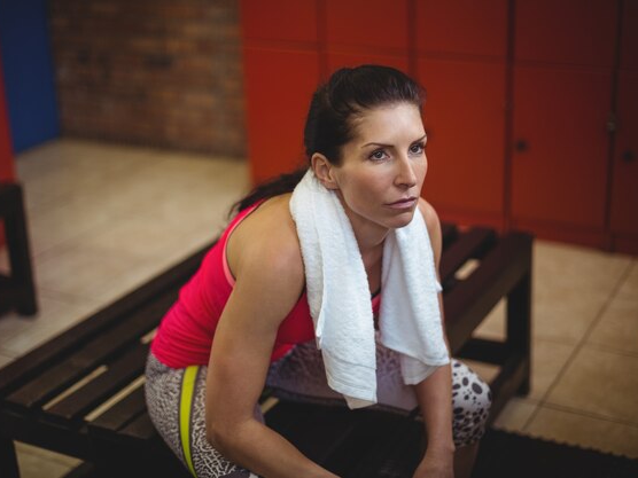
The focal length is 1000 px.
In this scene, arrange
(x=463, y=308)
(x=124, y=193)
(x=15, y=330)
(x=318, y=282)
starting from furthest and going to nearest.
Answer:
(x=124, y=193) → (x=15, y=330) → (x=463, y=308) → (x=318, y=282)

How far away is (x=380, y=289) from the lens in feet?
7.09

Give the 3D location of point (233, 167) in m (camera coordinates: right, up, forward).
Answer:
(-0.46, 0.38, 5.31)

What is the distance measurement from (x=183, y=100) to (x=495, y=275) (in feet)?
10.3

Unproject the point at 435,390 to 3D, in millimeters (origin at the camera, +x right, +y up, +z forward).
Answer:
(253, -330, 2169)

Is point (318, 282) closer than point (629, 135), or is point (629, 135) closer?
point (318, 282)

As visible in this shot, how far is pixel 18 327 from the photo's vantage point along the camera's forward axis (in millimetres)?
3631

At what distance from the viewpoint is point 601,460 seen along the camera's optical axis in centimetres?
270

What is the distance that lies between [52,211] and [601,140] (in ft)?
8.38

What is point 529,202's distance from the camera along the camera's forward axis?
13.6 feet

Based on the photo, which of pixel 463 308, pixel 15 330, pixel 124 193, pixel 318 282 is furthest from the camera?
pixel 124 193

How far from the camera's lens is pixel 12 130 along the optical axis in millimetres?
5557

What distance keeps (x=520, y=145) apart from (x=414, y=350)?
2122 millimetres

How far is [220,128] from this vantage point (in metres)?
5.43

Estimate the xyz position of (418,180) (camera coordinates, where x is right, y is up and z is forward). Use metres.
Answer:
(0.19, 0.11, 1.87)

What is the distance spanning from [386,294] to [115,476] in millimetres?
756

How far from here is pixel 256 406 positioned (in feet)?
6.73

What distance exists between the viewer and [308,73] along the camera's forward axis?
4.39 m

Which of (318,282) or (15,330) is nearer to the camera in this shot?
(318,282)

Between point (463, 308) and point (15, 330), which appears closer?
point (463, 308)

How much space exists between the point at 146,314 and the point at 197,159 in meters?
2.86

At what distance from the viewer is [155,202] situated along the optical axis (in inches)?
191

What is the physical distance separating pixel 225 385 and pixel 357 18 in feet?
8.64
